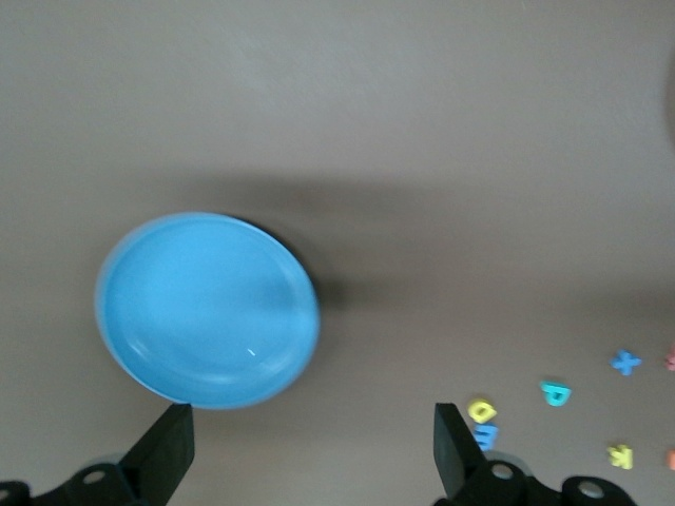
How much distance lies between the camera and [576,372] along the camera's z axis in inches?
17.87

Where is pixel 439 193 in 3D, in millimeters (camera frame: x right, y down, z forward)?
(92, -60, 380)

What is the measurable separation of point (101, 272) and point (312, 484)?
13.06 inches

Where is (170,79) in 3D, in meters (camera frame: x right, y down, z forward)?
(-0.141, -0.147, 0.335)

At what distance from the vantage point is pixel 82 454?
44.2cm

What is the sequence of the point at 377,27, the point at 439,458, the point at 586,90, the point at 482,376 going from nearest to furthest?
the point at 439,458 < the point at 377,27 < the point at 586,90 < the point at 482,376

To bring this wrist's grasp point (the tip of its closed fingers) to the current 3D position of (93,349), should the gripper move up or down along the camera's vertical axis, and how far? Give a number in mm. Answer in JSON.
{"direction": "down", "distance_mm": 30}

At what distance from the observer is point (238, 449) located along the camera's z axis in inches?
17.89

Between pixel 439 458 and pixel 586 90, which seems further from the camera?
pixel 586 90

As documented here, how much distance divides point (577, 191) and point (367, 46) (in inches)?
9.37

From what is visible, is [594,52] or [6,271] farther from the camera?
[6,271]

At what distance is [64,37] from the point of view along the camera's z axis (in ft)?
1.05

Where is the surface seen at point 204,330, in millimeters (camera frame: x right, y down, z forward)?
(-134, 72, 401)

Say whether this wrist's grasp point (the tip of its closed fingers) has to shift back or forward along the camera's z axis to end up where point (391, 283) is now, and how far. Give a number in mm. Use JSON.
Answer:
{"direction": "forward", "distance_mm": 240}

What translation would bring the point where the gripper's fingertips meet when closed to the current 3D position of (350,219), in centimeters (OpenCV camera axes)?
(2.0, -9.8, 21.8)

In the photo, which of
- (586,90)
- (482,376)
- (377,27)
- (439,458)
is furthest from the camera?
(482,376)

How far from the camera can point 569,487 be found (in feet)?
0.32

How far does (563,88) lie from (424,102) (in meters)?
0.12

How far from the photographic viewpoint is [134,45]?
32.6 cm

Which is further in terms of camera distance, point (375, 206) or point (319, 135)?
point (375, 206)

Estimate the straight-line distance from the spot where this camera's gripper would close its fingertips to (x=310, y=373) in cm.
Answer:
27.3

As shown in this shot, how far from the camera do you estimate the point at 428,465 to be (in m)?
0.48

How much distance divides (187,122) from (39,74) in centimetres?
11.9

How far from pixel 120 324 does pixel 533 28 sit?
451 mm

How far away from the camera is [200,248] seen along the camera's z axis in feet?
1.23

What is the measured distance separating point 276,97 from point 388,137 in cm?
10.2

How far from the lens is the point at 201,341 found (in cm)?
40.4
